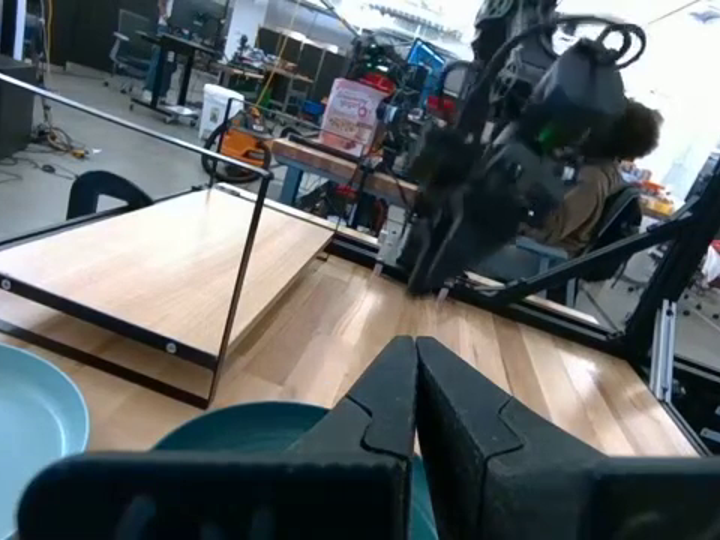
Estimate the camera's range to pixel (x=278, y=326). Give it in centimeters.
About 51.4 centimeters from the camera.

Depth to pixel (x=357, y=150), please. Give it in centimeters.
Roughly 211.5 centimeters from the viewpoint.

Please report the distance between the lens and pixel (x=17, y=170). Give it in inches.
Somewhere near 126.2 inches.

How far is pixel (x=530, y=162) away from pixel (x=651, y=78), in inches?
Straight line: 190.6 inches.

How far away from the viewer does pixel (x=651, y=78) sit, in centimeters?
Estimated at 420.1 centimeters.

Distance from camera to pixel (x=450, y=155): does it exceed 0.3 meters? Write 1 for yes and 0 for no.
1

